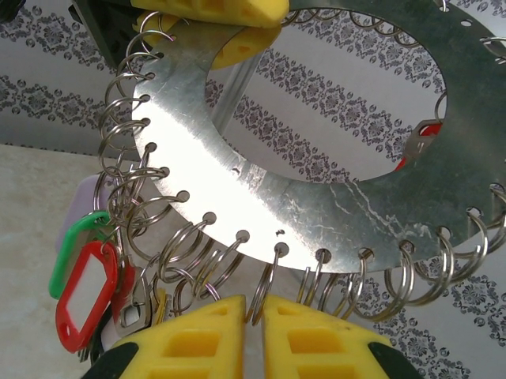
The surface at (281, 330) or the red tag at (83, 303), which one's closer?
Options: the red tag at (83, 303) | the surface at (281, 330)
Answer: the surface at (281, 330)
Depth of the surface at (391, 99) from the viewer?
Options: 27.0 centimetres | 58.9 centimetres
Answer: 58.9 centimetres
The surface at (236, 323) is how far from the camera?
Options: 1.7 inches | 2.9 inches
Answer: 2.9 inches
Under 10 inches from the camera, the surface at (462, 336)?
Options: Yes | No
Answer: No
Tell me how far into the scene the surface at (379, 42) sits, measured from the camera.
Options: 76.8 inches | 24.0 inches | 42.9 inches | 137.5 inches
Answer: 24.0 inches
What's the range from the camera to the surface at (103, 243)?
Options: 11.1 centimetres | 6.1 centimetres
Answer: 11.1 centimetres
